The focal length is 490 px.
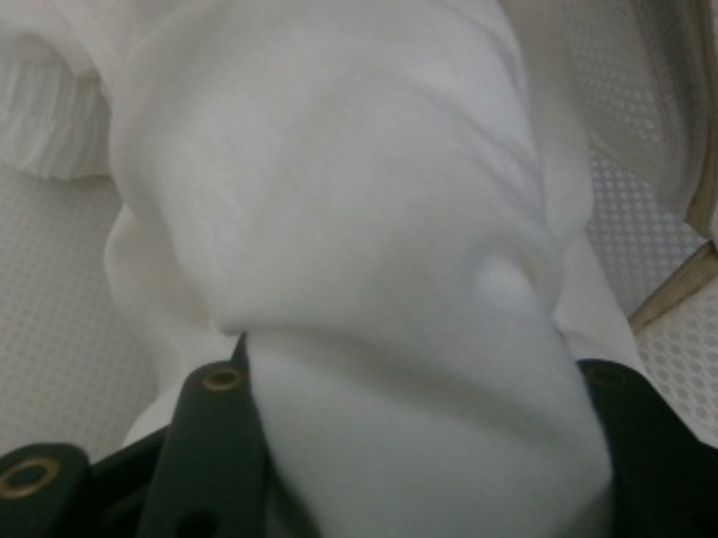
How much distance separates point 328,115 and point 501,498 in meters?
0.07

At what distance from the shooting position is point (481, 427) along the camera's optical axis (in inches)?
2.78

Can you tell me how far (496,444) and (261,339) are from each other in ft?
0.13

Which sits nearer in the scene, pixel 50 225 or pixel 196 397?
pixel 196 397

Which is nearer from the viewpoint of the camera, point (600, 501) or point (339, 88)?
point (600, 501)

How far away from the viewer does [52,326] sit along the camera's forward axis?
0.15 metres

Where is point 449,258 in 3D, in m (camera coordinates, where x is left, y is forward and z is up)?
(-0.014, 0.076, 0.002)

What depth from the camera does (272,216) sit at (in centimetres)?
8.4

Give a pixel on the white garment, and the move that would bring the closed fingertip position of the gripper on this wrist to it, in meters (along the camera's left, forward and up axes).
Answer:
(360, 225), offset (0.005, -0.035, 0.015)

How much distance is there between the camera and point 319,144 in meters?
0.09

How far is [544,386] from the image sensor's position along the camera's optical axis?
0.235ft

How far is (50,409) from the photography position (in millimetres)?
141

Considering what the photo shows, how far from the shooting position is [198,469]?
0.06m

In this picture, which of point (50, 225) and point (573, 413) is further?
point (50, 225)

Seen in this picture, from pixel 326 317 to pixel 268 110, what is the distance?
41 millimetres

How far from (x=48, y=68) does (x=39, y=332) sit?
0.09 m

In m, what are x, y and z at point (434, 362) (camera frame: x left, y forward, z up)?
(-0.011, 0.073, -0.014)

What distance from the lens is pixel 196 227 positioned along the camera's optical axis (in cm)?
8.9
